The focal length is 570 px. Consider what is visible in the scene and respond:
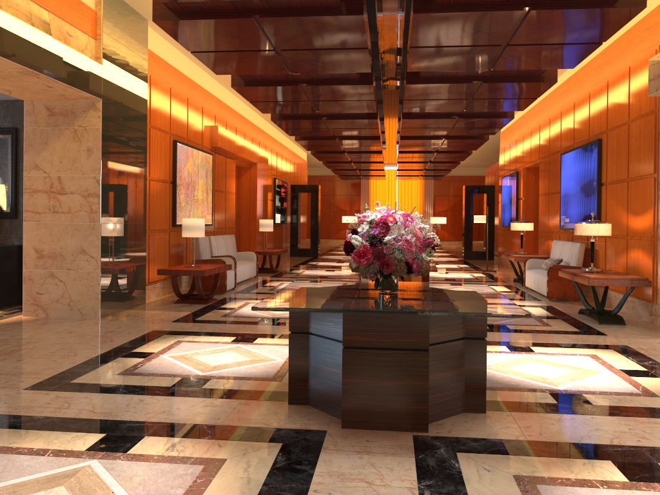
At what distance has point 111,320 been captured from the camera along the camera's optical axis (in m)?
7.02

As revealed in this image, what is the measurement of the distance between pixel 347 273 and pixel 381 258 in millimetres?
9827

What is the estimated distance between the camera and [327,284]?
4.56m

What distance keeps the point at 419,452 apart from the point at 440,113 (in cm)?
894

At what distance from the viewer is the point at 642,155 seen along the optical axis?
745 centimetres

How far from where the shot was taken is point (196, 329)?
21.4 ft

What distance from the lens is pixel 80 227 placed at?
7.15 meters

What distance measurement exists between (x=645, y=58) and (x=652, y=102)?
655 mm

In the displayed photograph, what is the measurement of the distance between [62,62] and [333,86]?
3816 mm

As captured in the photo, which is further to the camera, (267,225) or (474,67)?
(267,225)

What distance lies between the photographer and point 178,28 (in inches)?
238

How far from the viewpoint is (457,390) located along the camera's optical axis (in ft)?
12.2

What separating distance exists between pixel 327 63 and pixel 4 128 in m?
4.86

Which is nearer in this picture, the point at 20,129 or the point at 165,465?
the point at 165,465

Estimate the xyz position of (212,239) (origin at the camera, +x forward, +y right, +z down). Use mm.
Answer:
(10793, -2223, 279)

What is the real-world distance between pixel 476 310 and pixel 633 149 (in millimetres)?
5732

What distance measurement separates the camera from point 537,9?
5.44m

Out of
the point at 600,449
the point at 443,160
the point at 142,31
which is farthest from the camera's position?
the point at 443,160

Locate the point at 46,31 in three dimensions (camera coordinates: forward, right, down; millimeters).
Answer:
(6117, -3034, -2064)

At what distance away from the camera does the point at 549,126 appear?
11.9 metres

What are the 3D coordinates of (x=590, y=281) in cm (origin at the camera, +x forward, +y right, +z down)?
(689, 315, 69)

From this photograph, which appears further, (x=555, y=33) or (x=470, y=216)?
(x=470, y=216)

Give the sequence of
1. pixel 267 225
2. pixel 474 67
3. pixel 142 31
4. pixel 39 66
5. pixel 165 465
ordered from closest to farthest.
1. pixel 165 465
2. pixel 39 66
3. pixel 474 67
4. pixel 142 31
5. pixel 267 225
